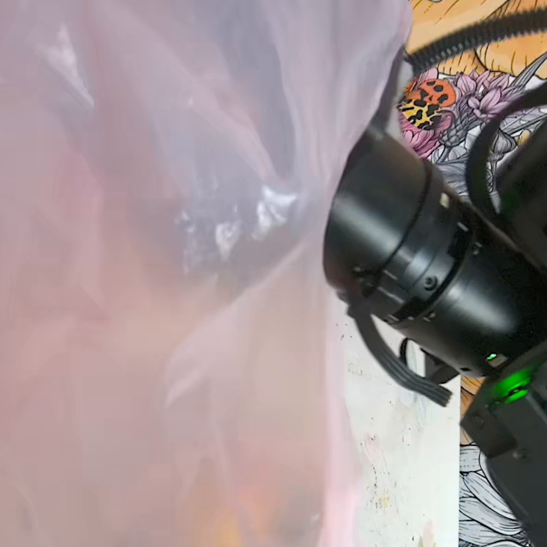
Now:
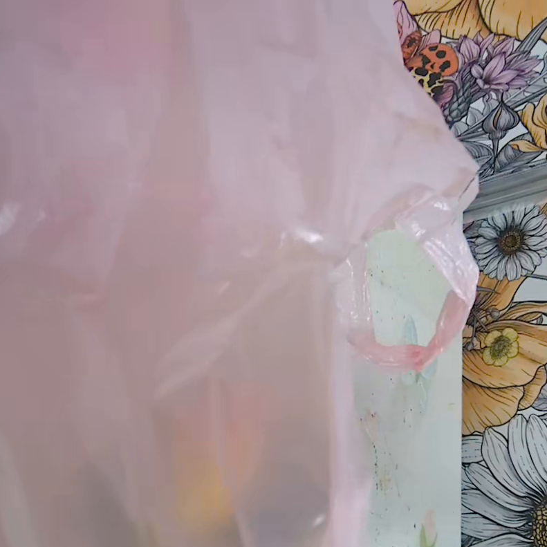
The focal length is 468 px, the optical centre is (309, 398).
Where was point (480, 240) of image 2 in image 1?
hidden
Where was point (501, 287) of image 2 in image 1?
hidden
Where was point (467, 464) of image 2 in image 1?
[465, 473]
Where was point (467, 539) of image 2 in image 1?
[465, 545]
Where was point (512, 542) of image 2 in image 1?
out of view
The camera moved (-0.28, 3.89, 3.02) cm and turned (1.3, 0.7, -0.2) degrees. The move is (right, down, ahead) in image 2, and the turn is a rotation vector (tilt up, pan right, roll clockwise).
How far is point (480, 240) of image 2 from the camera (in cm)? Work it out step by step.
Same point in image 1: hidden, so can't triangulate
Estimated depth ≈ 81.8 cm
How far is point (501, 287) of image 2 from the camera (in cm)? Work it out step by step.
Same point in image 1: hidden, so can't triangulate
Estimated depth ≈ 79.0 cm
